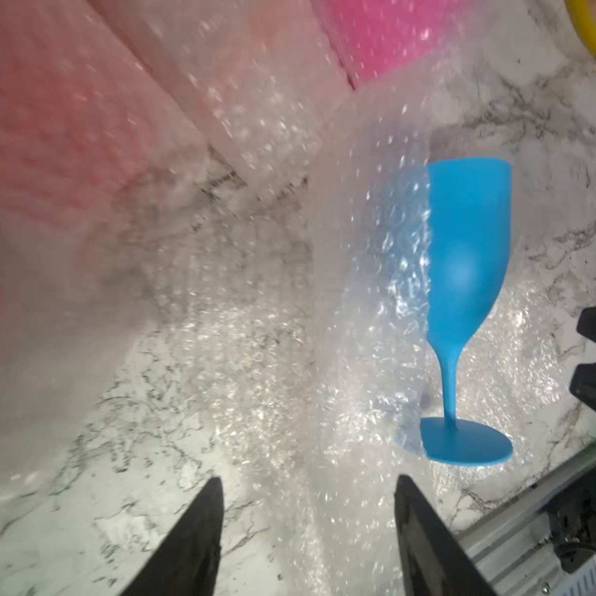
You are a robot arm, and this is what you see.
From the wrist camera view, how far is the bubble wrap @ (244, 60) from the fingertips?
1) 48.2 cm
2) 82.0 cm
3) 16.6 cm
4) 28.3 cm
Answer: 3
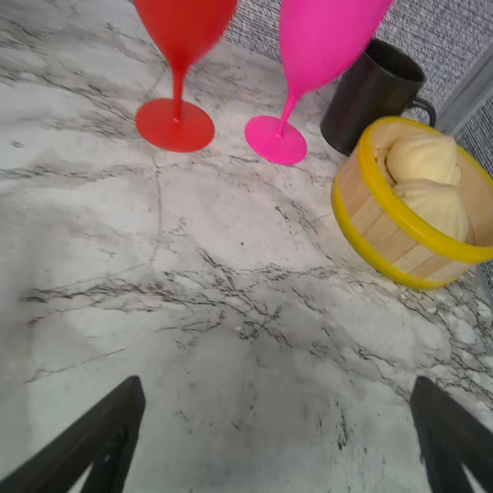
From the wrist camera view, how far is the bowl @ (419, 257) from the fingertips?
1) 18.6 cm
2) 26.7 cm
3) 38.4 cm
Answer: 1
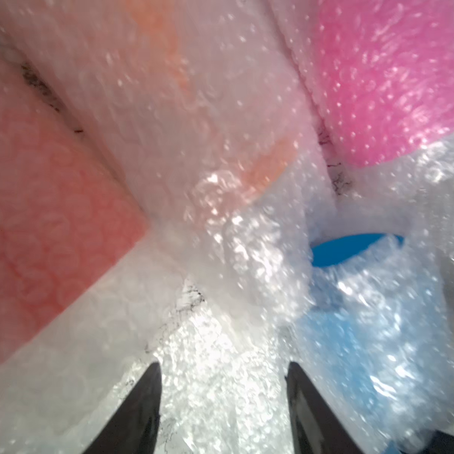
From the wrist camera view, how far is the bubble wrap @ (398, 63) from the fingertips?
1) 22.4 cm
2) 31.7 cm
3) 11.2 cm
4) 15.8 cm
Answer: 4
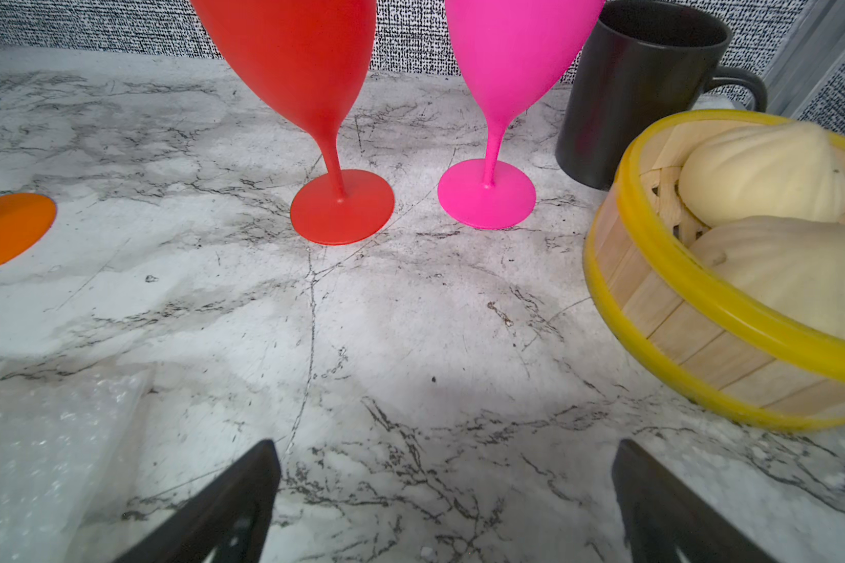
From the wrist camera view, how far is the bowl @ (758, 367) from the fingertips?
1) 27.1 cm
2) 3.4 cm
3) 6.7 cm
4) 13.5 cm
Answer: 4
